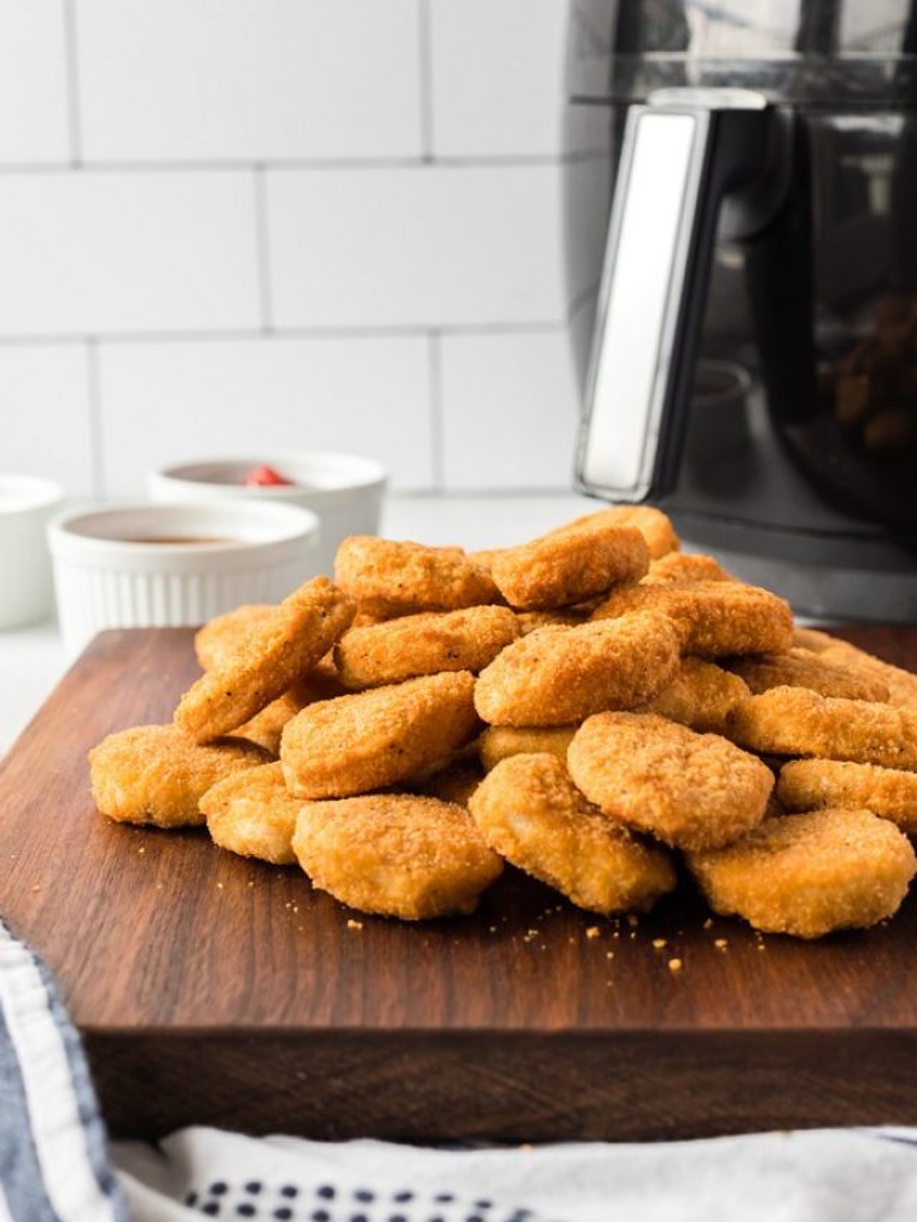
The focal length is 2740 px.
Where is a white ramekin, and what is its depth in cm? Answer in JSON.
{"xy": [175, 568], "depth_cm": 92.4}
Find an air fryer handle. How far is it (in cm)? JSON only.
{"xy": [659, 281], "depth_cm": 82.2}
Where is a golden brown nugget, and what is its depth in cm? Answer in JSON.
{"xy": [396, 855], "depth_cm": 67.2}
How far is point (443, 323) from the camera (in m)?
1.211
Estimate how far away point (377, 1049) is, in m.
0.635
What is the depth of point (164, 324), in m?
1.208
